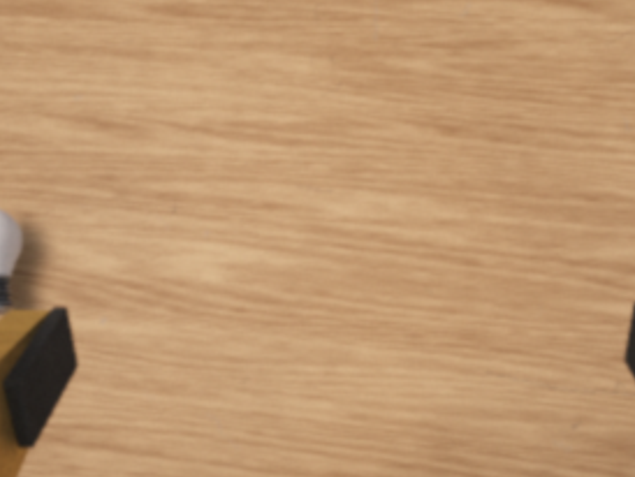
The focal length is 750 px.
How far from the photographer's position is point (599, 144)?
0.993 feet

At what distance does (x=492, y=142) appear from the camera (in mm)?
309

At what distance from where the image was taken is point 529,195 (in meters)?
0.302

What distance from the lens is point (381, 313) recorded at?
11.86 inches

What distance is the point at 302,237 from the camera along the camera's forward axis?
31.2cm

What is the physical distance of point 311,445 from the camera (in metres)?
0.295

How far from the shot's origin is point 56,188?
0.331 m

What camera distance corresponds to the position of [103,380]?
0.311m

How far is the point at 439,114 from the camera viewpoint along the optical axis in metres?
0.314
